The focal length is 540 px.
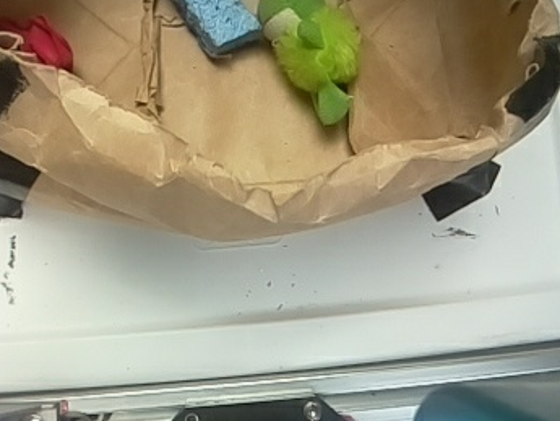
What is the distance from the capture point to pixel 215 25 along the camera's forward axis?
0.272 metres

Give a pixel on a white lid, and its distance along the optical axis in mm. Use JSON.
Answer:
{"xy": [234, 303], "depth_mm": 276}

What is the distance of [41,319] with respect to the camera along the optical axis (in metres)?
0.262

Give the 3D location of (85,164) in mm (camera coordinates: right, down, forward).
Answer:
(-61, -15, 163)

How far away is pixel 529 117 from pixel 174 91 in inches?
6.85

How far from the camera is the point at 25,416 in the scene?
0.245m

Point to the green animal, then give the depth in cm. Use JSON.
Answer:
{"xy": [314, 36], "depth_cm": 25.7}

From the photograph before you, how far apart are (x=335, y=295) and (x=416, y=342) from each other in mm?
48

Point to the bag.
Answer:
(234, 184)

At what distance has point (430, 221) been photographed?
296 mm

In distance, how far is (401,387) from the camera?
28.1 centimetres

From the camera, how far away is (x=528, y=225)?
0.304m

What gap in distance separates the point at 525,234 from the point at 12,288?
27.4 cm

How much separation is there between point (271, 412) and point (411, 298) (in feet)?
0.309

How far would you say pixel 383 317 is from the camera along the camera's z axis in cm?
28.4

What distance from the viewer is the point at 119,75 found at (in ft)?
0.914

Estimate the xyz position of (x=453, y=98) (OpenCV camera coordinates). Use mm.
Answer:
(91, -58, 298)
